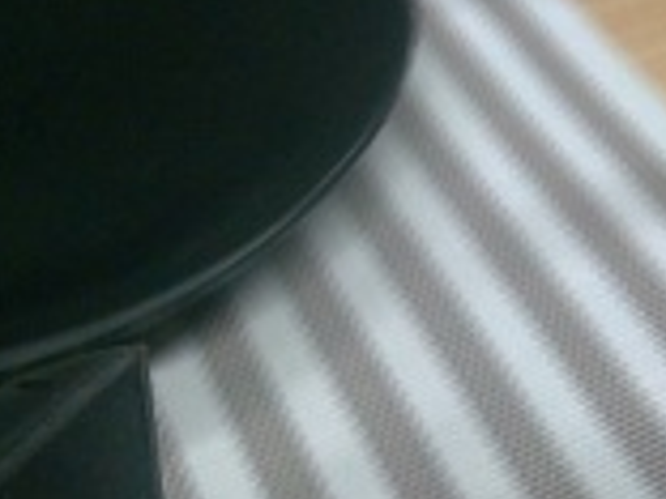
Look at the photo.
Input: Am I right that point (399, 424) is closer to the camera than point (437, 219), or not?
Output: Yes
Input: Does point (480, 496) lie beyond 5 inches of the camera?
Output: Yes
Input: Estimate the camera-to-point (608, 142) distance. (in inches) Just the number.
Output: 9.4
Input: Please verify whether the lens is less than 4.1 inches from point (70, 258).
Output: No
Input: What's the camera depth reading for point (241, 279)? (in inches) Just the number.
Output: 8.7
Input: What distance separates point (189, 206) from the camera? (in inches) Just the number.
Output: 8.8
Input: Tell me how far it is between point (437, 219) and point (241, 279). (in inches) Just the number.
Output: 1.9
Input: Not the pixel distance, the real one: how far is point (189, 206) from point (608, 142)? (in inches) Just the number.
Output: 4.2
